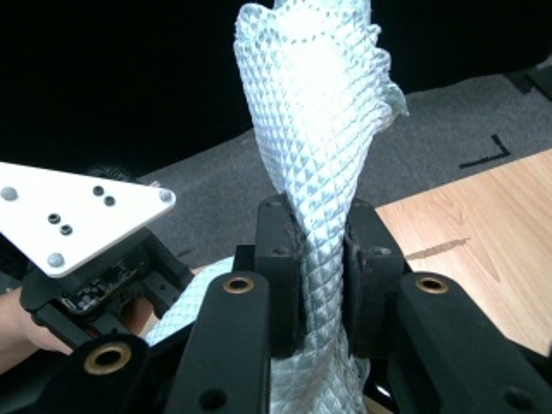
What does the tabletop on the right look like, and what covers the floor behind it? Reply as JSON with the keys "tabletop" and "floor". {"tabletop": "light wood grain", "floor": "grey carpet"}
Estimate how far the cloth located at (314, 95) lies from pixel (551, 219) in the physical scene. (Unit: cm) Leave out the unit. 41.6
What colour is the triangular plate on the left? The triangular plate is white.
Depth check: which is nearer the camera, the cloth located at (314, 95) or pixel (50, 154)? cloth located at (314, 95)
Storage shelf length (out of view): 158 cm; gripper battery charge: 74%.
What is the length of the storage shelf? 158 cm
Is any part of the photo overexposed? Yes, the upper part of the held fabric is so bright that its texture is washed out.
